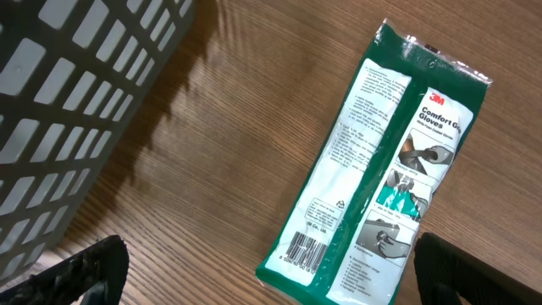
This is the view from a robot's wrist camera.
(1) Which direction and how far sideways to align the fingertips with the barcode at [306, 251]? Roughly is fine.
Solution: right by 3 centimeters
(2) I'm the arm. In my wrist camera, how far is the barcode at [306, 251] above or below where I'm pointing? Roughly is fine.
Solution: down by 13 centimeters
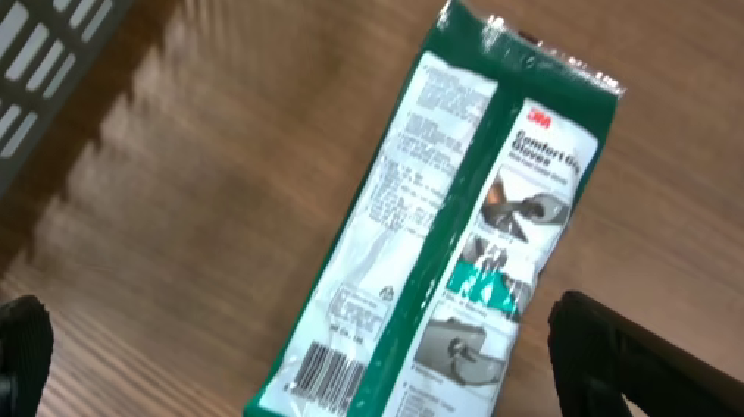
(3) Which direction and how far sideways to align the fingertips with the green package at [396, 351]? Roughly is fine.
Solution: right by 6 centimeters
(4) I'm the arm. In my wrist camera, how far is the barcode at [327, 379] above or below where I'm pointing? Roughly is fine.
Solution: down by 16 centimeters
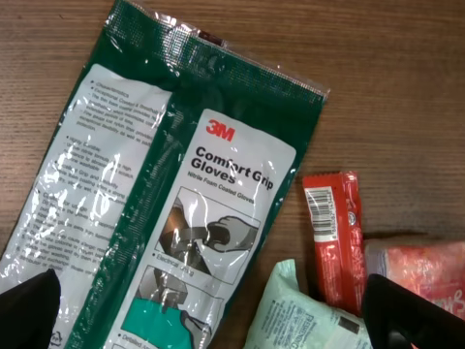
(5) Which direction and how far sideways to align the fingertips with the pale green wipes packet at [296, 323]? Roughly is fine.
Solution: right by 4 centimeters
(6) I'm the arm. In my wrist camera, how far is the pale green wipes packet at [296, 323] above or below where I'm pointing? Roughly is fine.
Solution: down by 6 centimeters
